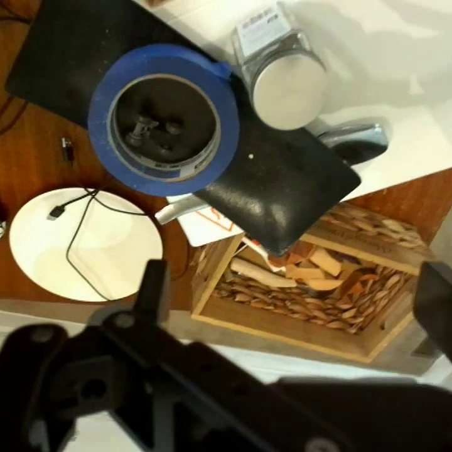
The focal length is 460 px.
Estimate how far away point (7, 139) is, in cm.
60.3
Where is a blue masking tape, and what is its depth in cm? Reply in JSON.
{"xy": [160, 58], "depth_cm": 30.0}
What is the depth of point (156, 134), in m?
0.354
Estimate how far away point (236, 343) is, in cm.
211.0
